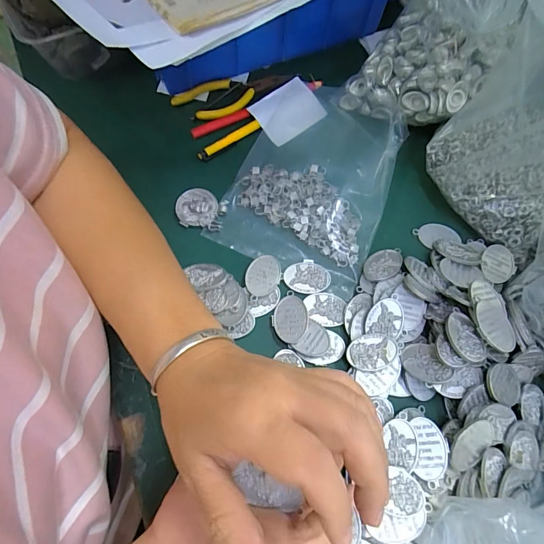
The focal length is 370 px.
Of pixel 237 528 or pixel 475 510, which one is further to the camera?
pixel 475 510

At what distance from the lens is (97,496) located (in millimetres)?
240

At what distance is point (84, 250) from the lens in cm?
23.0

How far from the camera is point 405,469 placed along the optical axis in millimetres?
265

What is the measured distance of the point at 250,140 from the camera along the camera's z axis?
385mm

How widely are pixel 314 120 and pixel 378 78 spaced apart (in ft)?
0.25

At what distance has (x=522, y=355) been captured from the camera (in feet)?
0.95

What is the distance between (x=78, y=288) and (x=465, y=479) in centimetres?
30.1

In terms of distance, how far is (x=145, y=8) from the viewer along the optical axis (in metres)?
0.32

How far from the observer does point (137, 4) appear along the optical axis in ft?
1.05

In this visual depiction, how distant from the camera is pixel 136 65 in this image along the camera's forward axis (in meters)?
0.41

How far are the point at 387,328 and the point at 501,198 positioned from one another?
15.3 cm

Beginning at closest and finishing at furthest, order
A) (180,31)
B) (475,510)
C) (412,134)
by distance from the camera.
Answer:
1. (475,510)
2. (180,31)
3. (412,134)

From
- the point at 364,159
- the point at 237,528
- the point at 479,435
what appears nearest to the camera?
the point at 237,528

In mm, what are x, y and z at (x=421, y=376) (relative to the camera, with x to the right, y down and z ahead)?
(119, 83, 292)

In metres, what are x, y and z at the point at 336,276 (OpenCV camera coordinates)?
(0.060, 0.004, 0.339)

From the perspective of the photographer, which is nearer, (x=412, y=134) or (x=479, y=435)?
(x=479, y=435)

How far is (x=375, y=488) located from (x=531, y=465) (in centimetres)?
20.5

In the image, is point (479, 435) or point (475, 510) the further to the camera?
point (479, 435)

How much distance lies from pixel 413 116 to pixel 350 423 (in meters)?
0.31

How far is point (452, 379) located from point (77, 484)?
0.901ft

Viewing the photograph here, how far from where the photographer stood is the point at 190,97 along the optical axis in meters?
0.40

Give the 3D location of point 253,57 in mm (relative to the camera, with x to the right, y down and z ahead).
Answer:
(-19, -227, 390)
